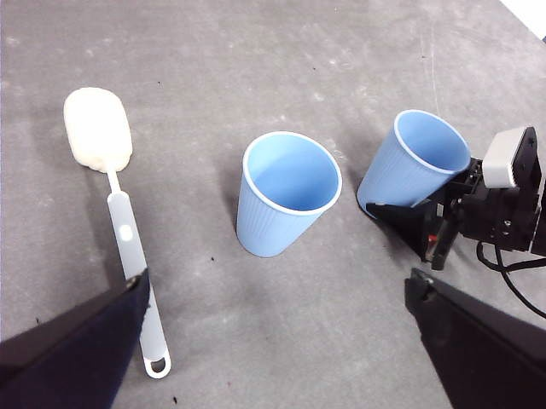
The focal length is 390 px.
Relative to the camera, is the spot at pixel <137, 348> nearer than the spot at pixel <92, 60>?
yes
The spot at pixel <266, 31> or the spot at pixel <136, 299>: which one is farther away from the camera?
spot at pixel <266, 31>
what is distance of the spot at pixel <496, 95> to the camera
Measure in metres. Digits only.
0.665
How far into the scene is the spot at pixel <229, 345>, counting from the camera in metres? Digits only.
0.331
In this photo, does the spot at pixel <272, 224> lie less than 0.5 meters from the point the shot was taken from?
yes
